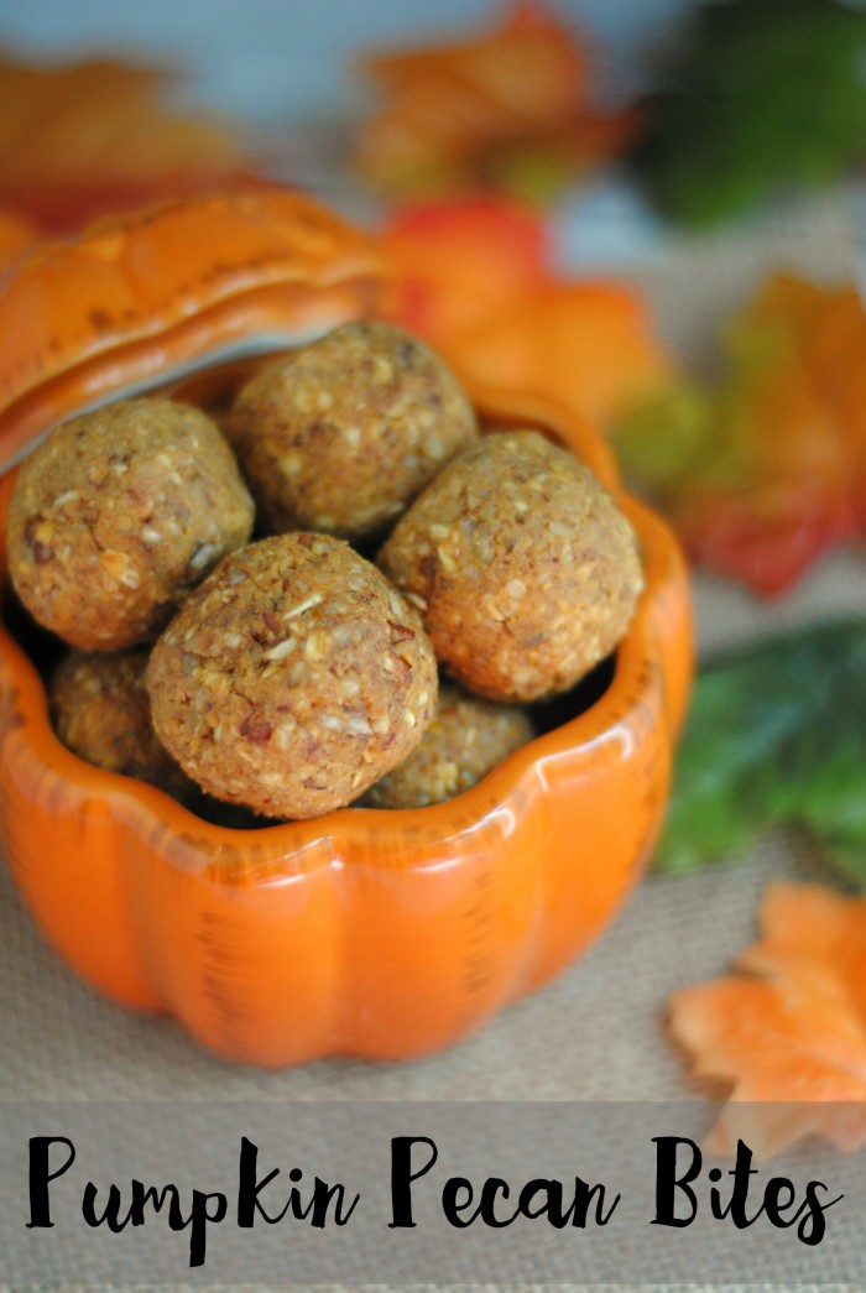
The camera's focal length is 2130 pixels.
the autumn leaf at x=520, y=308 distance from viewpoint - 39.6cm
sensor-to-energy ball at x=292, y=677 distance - 24.4cm
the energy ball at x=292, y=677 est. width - 3.2cm
